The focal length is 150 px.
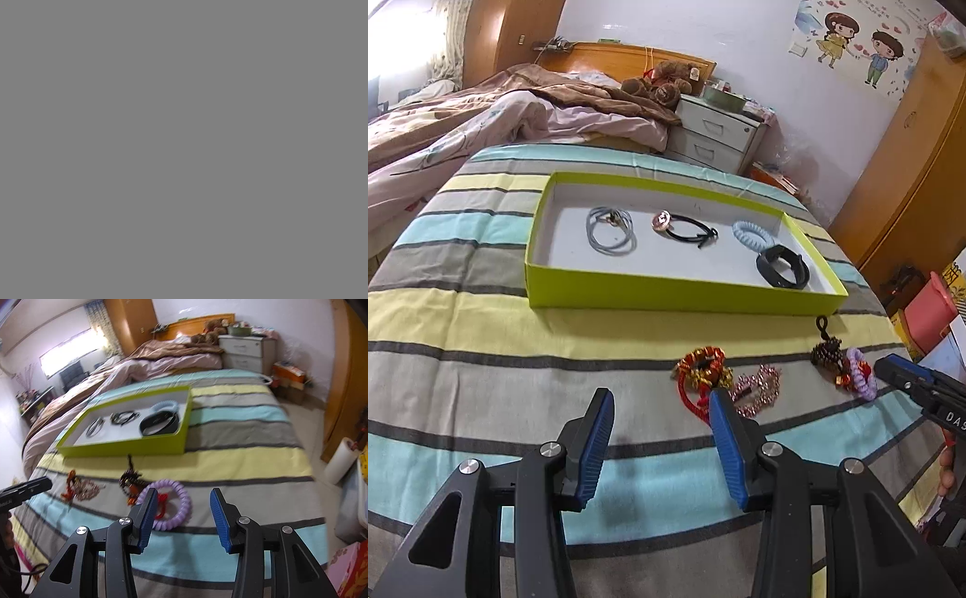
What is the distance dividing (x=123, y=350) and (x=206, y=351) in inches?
81.16

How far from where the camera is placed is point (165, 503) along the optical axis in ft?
0.468

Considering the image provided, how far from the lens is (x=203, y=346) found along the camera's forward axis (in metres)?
1.107

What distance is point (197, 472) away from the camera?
16.7 centimetres

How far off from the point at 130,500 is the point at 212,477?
0.093m

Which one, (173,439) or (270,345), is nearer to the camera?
(173,439)

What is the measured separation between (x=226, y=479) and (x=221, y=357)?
132.2cm

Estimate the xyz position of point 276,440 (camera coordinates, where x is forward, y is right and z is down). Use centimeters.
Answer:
(17.3, 12.3, -1.1)

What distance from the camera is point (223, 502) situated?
0.094 m

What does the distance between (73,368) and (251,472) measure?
9.919 feet

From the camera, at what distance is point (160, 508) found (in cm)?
14.1

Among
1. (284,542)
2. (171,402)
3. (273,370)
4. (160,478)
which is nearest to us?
(284,542)

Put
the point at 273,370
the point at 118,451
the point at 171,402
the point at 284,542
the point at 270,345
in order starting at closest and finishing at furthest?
1. the point at 284,542
2. the point at 118,451
3. the point at 171,402
4. the point at 270,345
5. the point at 273,370

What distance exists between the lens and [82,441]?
0.909 ft

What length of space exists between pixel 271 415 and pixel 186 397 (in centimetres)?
16.2

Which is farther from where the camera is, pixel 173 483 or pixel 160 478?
pixel 160 478

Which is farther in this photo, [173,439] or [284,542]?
[173,439]

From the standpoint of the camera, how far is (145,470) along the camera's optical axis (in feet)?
0.607

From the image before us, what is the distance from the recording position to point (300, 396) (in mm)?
985

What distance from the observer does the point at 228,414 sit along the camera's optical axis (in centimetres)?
23.1

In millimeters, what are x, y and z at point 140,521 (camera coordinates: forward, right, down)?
(75, -25, 41)

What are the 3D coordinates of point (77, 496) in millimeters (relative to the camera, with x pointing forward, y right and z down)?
(172, -158, 69)

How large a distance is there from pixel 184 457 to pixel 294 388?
4.523 ft
